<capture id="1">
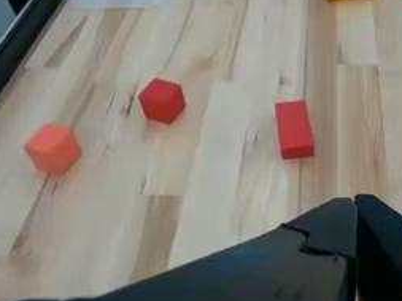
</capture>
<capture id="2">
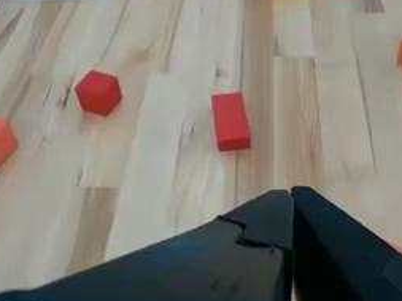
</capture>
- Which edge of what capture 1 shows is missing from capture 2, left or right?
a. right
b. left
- b.
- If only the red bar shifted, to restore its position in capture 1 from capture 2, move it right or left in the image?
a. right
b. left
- a.
